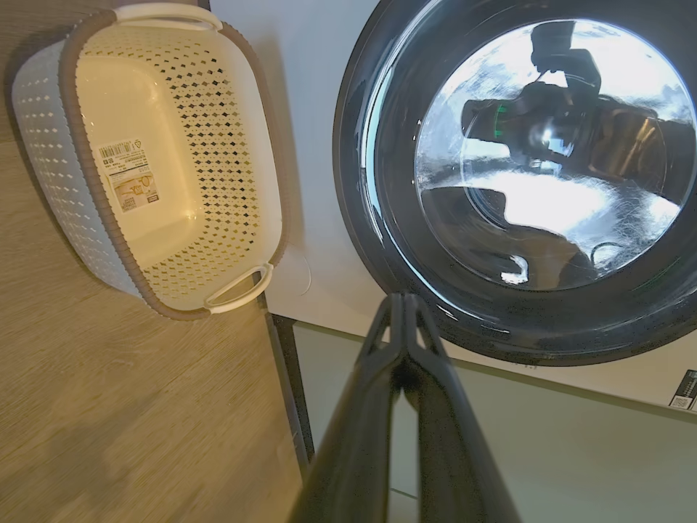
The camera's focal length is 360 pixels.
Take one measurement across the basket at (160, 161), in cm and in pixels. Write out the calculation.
Actual size ≈ 24.8 cm
Opposite edges: (46, 196), (274, 128)
Apparent size = √((274 - 46)² + (196 - 128)²) = 238 px
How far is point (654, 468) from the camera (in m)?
0.50
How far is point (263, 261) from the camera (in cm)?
48.7
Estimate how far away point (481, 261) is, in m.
0.48
